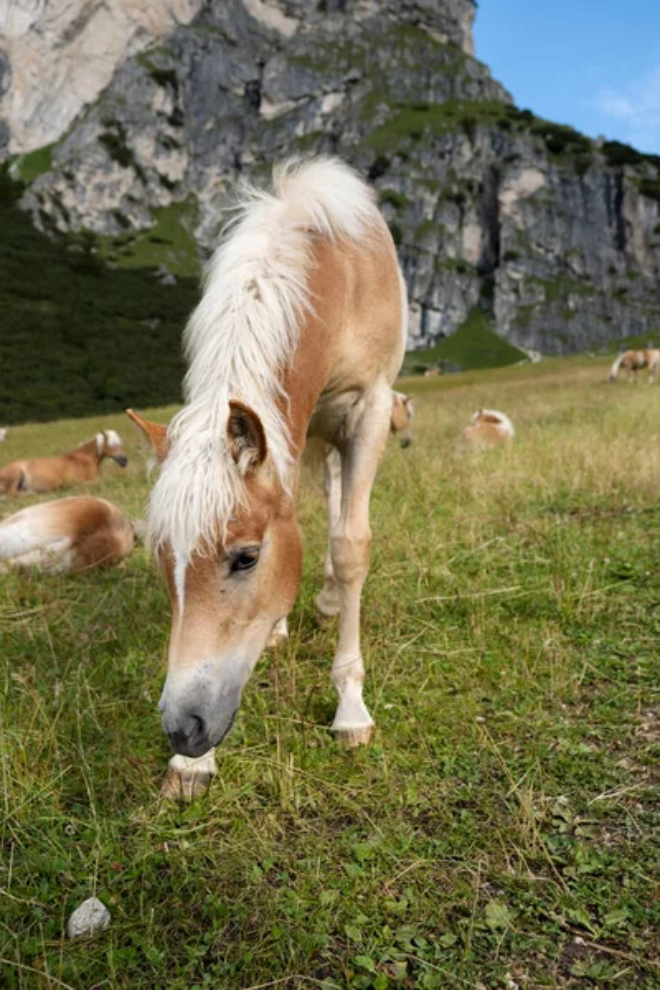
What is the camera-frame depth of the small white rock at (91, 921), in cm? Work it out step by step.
Opposite edges: (68, 920), (111, 919)
Physical size across the line of sight ~ 14.1 cm
Size in the image = sqrt((111 - 68)**2 + (920 - 919)**2) = 43 px
Focal length ~ 640 px
Depth = focal length * physical size / size in the image = 640 * 14.1 / 43 = 209.9 cm
